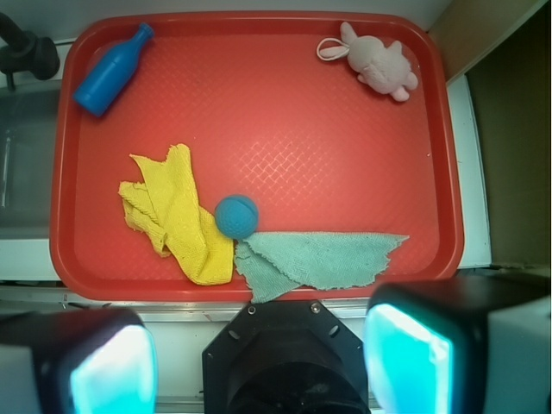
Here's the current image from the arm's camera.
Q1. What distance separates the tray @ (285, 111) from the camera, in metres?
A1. The depth is 0.302 m.

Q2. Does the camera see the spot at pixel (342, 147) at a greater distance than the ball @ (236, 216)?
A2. yes

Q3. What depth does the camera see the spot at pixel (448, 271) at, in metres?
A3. Close to 0.279 m.

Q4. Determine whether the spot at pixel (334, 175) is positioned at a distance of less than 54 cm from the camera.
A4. yes

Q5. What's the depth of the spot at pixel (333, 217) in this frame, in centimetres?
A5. The depth is 29.4 cm.

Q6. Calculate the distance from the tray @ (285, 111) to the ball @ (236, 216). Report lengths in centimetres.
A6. Looks like 12.8 cm.

